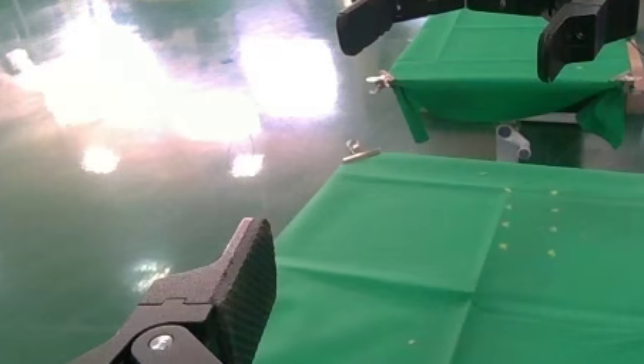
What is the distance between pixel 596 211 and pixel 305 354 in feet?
1.494

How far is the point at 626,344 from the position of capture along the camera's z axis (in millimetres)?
618

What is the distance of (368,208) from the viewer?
0.876 metres

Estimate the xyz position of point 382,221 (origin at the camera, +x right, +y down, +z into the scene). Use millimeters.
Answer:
(85, 54, 852)

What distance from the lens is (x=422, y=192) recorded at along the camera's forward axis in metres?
0.904

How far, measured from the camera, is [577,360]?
0.610m

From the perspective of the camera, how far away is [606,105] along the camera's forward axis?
3.800 feet

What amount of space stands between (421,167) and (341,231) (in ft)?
0.651

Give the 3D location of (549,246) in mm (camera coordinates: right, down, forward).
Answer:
(296, 84, 771)

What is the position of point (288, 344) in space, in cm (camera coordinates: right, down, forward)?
(-3.3, 17.5, 67.4)

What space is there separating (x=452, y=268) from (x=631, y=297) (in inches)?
8.56

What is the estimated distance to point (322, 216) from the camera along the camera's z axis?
87.1cm

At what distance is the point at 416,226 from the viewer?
0.833 m

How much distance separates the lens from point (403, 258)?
78.1 centimetres

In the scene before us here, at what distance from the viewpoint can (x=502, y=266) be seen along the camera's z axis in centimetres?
74.9
